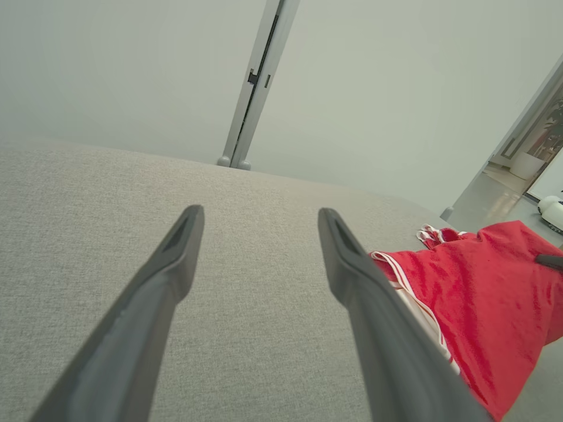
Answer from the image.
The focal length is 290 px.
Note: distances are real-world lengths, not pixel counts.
the point at column 362, row 128 / the point at column 224, row 306 distance:
0.85 metres.
deeper object, the point at column 223, row 245 vs the point at column 54, row 87:
The point at column 54, row 87.
camera depth of the point at column 362, row 128:
0.96 metres.
depth to the point at column 468, row 347:
0.31 metres.
the point at column 224, row 306 range from camera:
0.25 metres.
the point at column 468, row 347 distance from the point at column 223, row 245:
0.28 metres.
